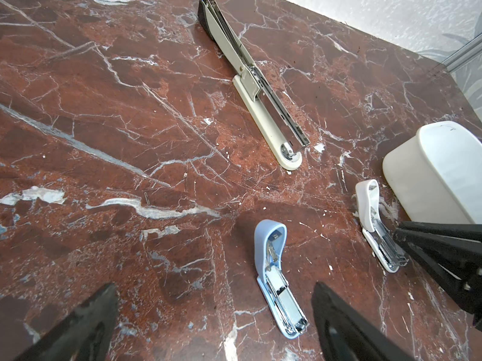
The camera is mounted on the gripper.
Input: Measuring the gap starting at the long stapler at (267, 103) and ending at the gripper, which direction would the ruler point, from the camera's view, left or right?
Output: Left.
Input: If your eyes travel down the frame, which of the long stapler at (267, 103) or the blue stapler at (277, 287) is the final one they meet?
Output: The blue stapler.
